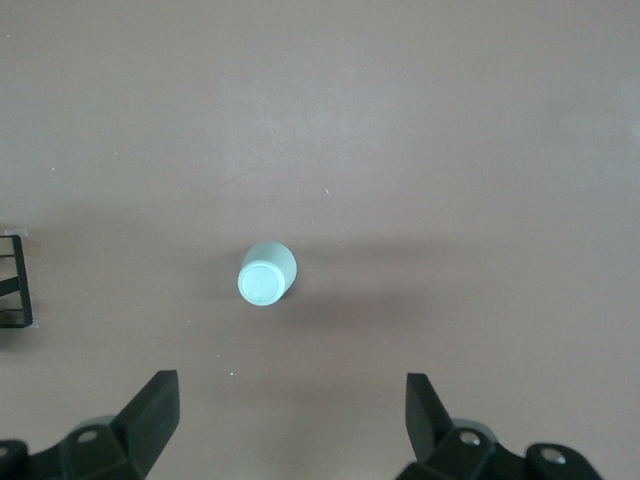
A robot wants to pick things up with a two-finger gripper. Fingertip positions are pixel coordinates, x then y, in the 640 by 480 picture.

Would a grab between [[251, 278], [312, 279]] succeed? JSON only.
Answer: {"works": false, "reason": "finger_hits_object"}

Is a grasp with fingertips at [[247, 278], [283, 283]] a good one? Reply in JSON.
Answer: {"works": false, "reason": "too_narrow"}

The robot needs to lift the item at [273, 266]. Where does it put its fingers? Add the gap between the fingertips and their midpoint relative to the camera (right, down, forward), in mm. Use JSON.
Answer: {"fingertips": [[238, 258], [294, 289]], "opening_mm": 78, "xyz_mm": [-69, 40, 480]}

